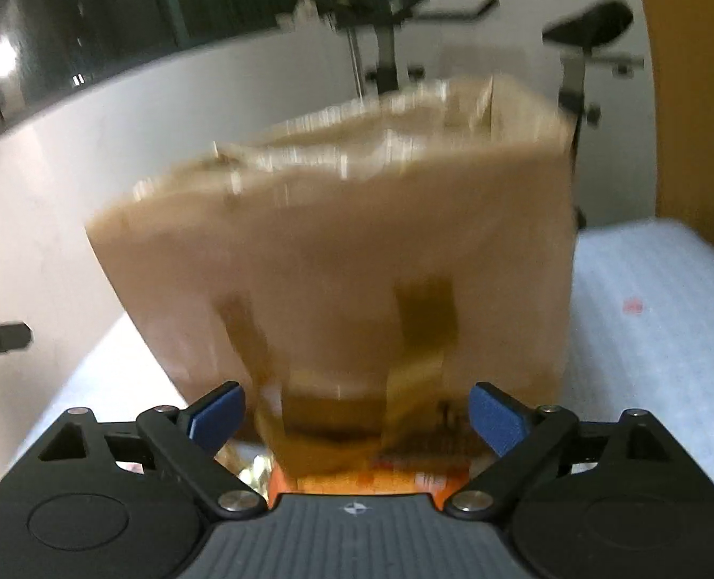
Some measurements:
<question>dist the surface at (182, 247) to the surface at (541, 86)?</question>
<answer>About 1.258 m.</answer>
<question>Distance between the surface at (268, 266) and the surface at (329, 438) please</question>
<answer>About 0.125 m.</answer>
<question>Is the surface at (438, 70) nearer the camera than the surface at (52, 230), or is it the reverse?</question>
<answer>The surface at (52, 230).</answer>
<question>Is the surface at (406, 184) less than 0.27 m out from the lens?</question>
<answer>Yes.</answer>
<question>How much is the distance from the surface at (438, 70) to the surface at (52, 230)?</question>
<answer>About 1.413 m.</answer>
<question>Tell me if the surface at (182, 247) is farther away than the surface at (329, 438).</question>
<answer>No.</answer>
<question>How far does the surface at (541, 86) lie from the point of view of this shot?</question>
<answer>About 1.055 m.</answer>
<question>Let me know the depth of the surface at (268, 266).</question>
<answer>About 0.207 m.</answer>
